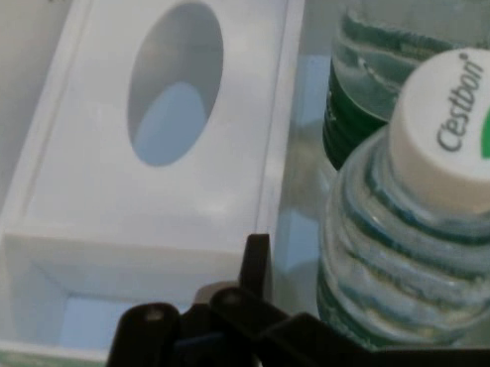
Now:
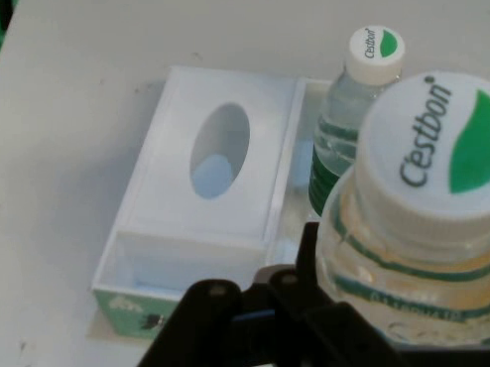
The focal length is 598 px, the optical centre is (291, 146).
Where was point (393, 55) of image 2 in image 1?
out of view
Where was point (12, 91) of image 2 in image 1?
out of view
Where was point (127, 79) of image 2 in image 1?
out of view
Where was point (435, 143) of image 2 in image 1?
moved
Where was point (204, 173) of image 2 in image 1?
[162, 113]
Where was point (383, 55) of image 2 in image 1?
out of view
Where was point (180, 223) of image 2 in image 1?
[112, 214]
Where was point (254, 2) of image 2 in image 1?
out of view
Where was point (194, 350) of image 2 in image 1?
on the gripper
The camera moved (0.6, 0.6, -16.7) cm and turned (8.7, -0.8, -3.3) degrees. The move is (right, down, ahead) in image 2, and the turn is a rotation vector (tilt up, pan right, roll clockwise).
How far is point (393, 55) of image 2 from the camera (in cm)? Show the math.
In image 1: out of view, so can't triangulate
Depth: about 32.4 cm
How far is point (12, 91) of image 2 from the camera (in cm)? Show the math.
In image 1: out of view, so can't triangulate
Depth: about 56.6 cm
